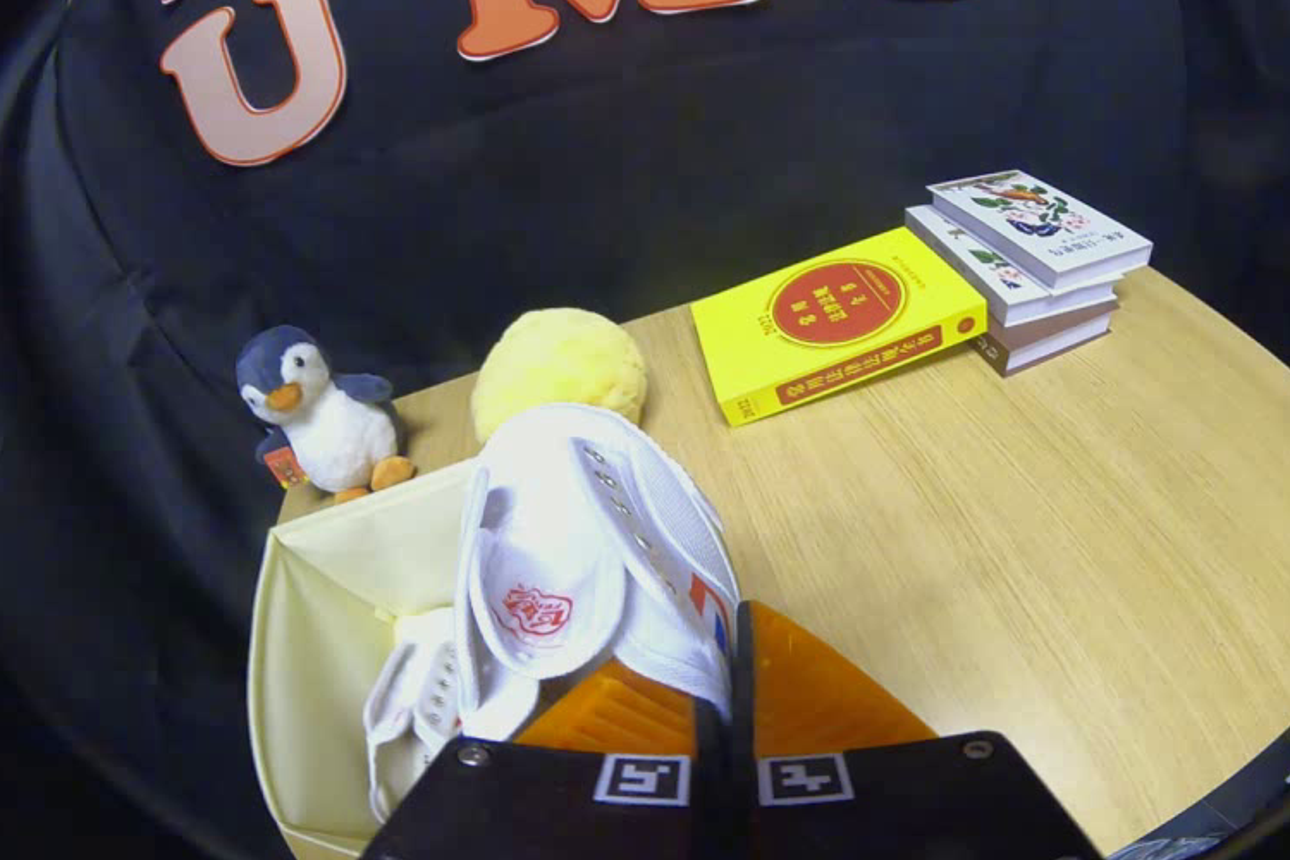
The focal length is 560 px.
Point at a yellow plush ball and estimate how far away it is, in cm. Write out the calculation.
Position in the image: (563, 356)
Edges: (477, 380), (641, 359)
Apparent span = sqrt((641 - 477)^2 + (380 - 359)^2) = 165 px
Actual span: about 14.4 cm
Depth = focal length * actual span / apparent span = 560 * 14.4 / 165 = 48.9 cm
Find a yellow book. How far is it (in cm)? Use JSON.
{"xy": [862, 308], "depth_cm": 51.8}
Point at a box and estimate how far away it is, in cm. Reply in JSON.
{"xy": [356, 563], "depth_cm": 30.7}
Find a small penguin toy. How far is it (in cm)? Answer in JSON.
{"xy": [327, 417], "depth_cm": 48.0}
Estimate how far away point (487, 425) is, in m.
0.445
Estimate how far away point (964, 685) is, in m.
0.278
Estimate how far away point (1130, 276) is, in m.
0.579
